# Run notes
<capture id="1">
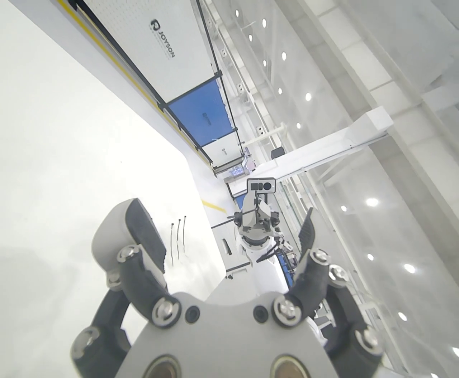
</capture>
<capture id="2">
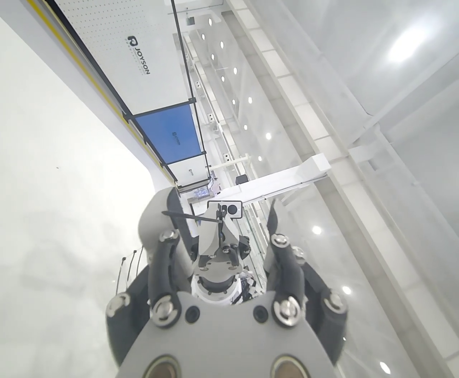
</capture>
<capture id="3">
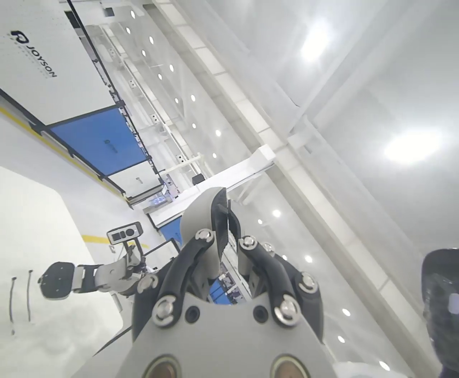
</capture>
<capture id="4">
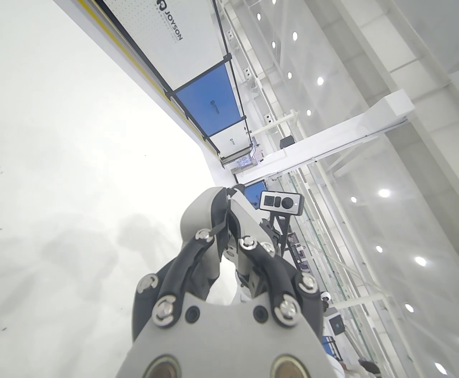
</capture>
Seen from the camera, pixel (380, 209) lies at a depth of 3.33 m.
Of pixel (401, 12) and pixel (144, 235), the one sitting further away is pixel (401, 12).
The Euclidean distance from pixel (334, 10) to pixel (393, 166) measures 2.91 m.
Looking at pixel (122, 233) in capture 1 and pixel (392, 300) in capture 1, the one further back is pixel (392, 300) in capture 1.
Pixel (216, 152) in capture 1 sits 3.12 m from the camera.
